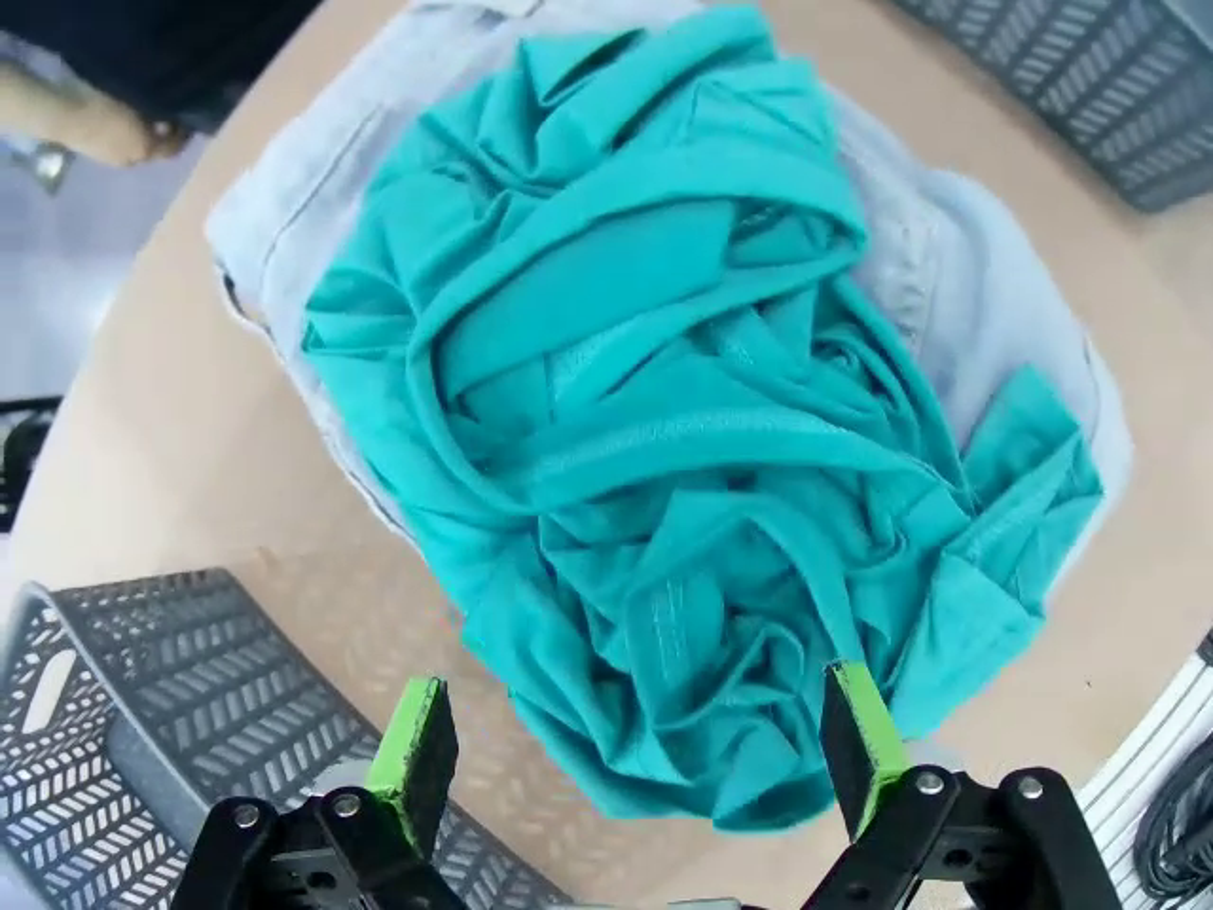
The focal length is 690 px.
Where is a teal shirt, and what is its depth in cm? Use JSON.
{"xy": [662, 436], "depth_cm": 15.6}
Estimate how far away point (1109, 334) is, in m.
0.260
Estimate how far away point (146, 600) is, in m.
0.257
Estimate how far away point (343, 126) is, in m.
0.189
